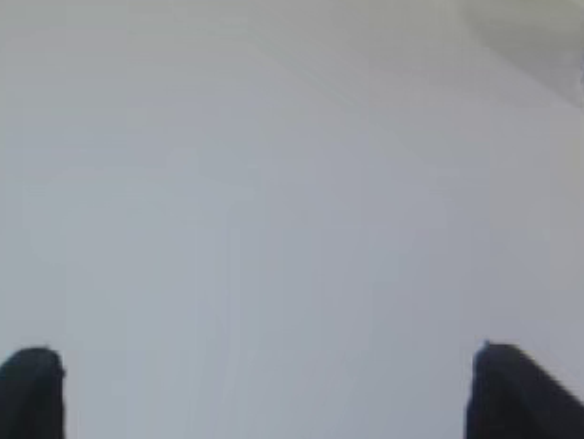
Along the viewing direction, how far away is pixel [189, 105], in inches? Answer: 17.4 in
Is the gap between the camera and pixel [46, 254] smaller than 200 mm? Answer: no
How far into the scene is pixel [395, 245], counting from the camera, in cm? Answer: 40.3 cm
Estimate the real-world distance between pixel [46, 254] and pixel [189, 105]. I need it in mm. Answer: 103 mm
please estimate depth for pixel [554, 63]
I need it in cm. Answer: 47.2 cm
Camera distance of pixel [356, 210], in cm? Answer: 41.2 cm
